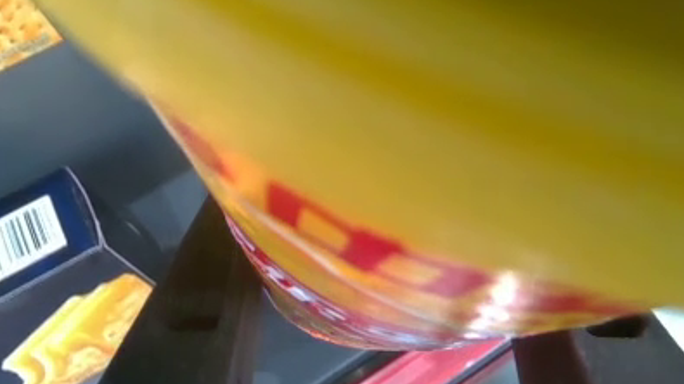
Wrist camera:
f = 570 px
point (70, 239) depth value: 17 centimeters
distance from camera to point (33, 343): 19 centimeters
deeper object, point (52, 248) vs point (21, 23): point (21, 23)
measured distance point (170, 175) to point (97, 343): 9 centimeters
